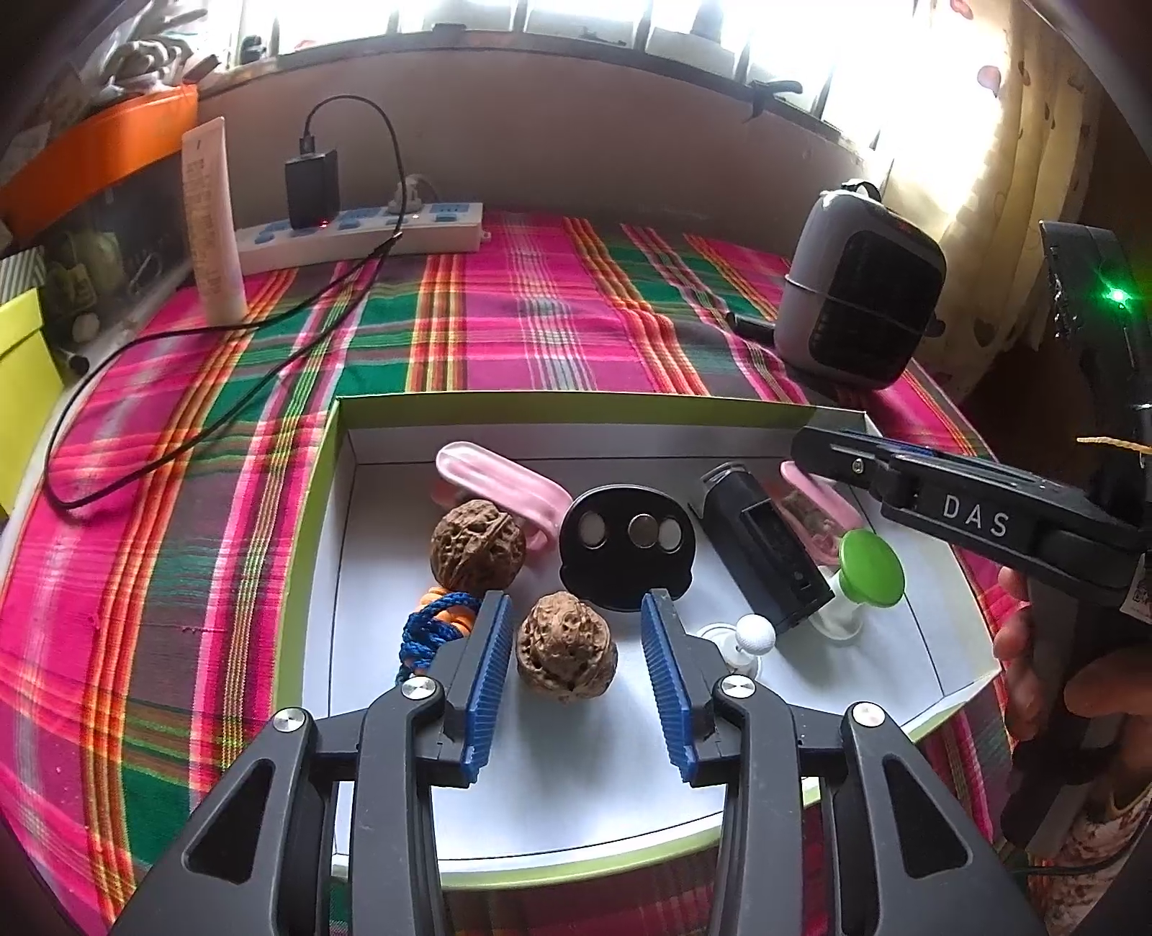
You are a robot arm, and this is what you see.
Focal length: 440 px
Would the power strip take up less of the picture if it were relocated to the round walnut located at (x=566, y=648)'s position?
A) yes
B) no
B
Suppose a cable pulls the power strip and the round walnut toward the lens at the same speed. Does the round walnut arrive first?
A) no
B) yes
B
